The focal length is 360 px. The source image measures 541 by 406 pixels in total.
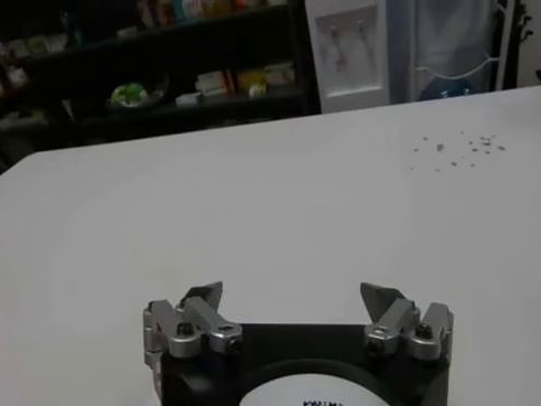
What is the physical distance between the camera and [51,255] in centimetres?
49.0

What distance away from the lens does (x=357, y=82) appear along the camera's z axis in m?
1.548

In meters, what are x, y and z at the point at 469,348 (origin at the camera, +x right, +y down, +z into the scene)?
(0.146, 0.106, 0.259)

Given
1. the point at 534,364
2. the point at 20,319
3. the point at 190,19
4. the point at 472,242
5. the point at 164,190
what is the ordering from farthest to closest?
1. the point at 190,19
2. the point at 164,190
3. the point at 20,319
4. the point at 472,242
5. the point at 534,364

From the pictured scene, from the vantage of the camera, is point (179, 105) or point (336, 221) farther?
point (179, 105)

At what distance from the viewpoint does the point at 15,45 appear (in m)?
2.147

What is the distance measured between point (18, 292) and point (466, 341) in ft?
1.597

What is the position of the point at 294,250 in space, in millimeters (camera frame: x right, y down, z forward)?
(26, 51, 383)

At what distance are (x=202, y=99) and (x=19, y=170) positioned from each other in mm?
1250

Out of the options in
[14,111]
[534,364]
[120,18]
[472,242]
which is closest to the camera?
[534,364]

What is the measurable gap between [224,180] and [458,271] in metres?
0.336

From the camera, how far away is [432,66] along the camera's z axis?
1.754 metres

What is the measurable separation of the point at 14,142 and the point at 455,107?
298.5cm

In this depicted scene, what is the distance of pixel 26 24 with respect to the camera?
82.82 inches

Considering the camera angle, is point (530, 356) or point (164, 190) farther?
point (164, 190)

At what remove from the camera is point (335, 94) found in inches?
62.41

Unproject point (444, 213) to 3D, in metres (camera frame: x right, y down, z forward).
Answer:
(0.183, 0.011, 0.375)

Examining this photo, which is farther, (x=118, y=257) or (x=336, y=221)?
(x=118, y=257)

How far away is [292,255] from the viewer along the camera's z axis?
1.245 ft

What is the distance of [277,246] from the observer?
15.60 inches

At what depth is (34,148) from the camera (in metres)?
2.610

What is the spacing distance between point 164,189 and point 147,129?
1.880m

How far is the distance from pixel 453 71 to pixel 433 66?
9.7 centimetres
